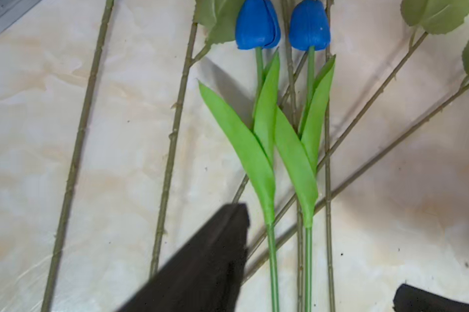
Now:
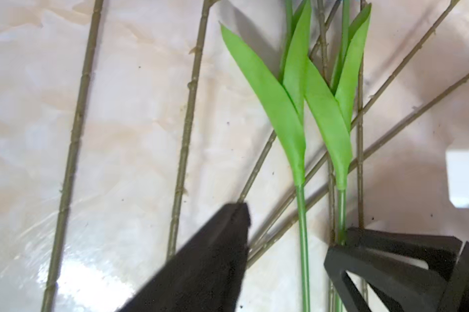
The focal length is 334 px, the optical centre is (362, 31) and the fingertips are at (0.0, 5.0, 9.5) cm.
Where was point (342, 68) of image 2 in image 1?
[307, 114]
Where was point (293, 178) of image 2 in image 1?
[264, 218]
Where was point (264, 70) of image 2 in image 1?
[237, 120]
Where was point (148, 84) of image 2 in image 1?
[135, 136]
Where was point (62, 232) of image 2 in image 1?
[54, 274]
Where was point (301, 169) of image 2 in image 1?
[271, 209]
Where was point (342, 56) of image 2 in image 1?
[308, 104]
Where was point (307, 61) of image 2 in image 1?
[277, 109]
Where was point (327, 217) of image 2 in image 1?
[296, 255]
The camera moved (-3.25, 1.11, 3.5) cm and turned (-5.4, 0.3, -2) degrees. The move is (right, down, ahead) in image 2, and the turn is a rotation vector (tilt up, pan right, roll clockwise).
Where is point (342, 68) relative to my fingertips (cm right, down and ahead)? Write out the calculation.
In image 1: (307, 114)
Lens distortion: small
Without the rotation = (307, 114) rotated by (5.4, -0.3, 2) degrees = (304, 79)
Shift in x = 304 - 342 = -38 px
Pixels from centre = 304 - 362 = -58 px
Depth = (focal length × move right - pixels from centre × move ahead) / shift = (334 × (-3.25) - (-58) × 3.5) / (-38) = (-1085.5 - (-203)) / (-38) = -882.5 / (-38) = 23.2 cm
Right of the camera ≈ -1.4 cm
Down from the camera ≈ 2.4 cm
From the fingertips = (right, down, depth) - fingertips = (-1.4, 2.4, 23.2) - (0.0, 5.0, 9.5) = (-1.4, -2.6, 13.7) cm
Between the fingers? no
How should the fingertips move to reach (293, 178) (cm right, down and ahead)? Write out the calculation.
In image 1: (264, 218)
Lens distortion: small
Without the rotation = (264, 218) rotated by (5.4, -0.3, 2) degrees = (261, 176)
Shift in x = 261 - 293 = -32 px
Pixels from centre = 261 - 362 = -101 px
Depth = (focal length × move right - pixels from centre × move ahead) / shift = (334 × (-3.25) - (-101) × 3.5) / (-32) = (-1085.5 - (-353.5)) / (-32) = -732 / (-32) = 22.9 cm
Right of the camera ≈ -4.8 cm
Down from the camera ≈ 9.6 cm
From the fingertips = (right, down, depth) - fingertips = (-4.8, 9.6, 22.9) - (0.0, 5.0, 9.5) = (-4.8, 4.6, 13.4) cm
Between the fingers? no
